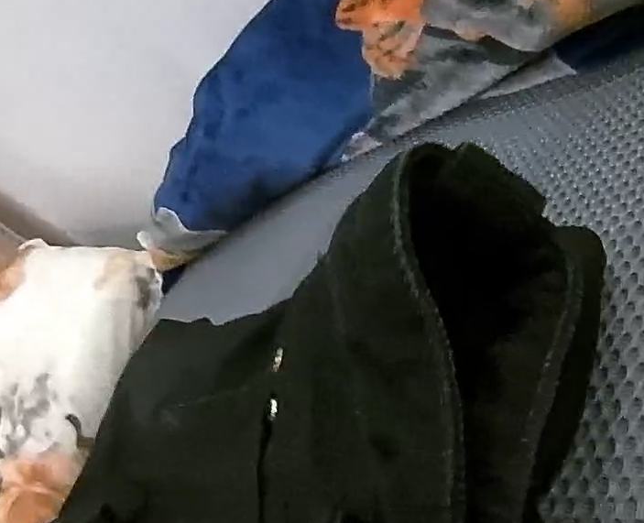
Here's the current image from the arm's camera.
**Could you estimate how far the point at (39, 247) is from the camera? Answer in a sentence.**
The distance from the camera to the point at (39, 247) is 0.768 m.

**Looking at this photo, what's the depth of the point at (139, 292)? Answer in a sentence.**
The camera sees the point at (139, 292) at a depth of 0.595 m.

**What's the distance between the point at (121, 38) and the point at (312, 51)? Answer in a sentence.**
In the real scene, the point at (121, 38) and the point at (312, 51) are separated by 0.283 m, point to point.

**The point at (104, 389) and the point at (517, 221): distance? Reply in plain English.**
Straight-line distance, the point at (104, 389) to the point at (517, 221): 0.533 m.

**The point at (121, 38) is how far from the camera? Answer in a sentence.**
The distance from the camera to the point at (121, 38) is 0.485 m.

